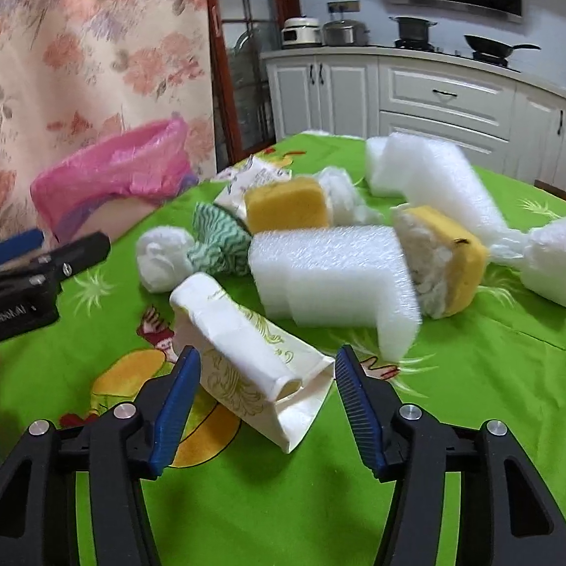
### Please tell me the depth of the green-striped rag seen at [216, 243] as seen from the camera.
Approx. 206 millimeters

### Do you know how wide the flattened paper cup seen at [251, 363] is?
Approx. 45 millimeters

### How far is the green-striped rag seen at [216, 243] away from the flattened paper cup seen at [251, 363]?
Approx. 112 millimeters

